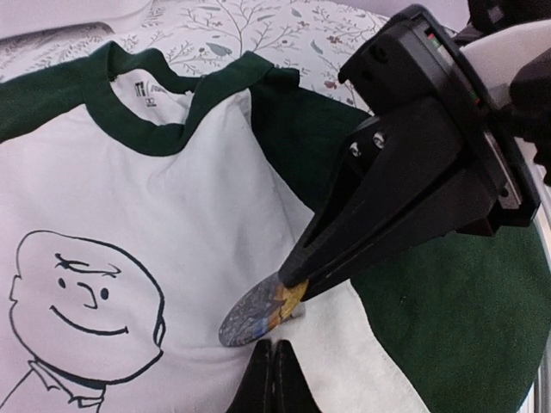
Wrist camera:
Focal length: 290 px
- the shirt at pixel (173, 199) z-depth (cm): 15.6
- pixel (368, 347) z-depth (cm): 13.1
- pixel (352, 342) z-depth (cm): 13.2
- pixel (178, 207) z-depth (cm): 15.4
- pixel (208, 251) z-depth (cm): 14.4
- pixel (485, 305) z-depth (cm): 14.4
